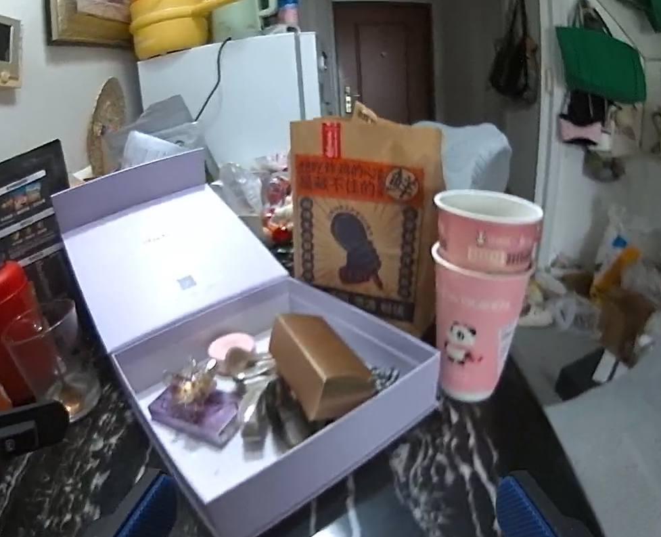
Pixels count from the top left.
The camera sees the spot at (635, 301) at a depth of 1.47 m.
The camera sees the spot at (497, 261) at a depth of 0.29 m.
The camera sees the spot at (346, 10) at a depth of 3.41 m.
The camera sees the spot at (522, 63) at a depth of 1.89 m.
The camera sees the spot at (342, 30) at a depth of 3.50 m.
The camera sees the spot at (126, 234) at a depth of 0.49 m.
